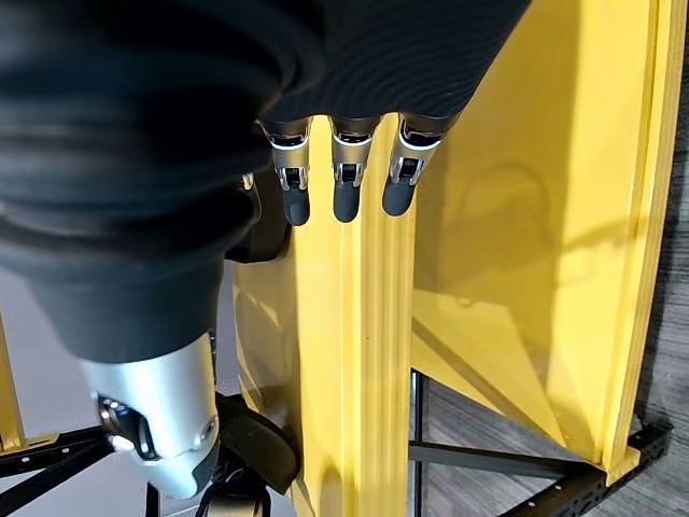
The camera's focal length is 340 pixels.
- depth of the spot at pixel [280, 442] (centimeters): 36.2
- depth of the spot at pixel [335, 75] (centimeters): 7.1
- depth of the spot at pixel [628, 361] (centimeters): 39.2
- depth of the spot at pixel [632, 260] (centimeters): 37.5
- depth of the spot at pixel [675, 285] (centimeters): 48.1
- depth of the spot at pixel [142, 382] (centimeters): 6.6
- the spot at pixel [595, 165] distance from lens (centimeters): 39.5
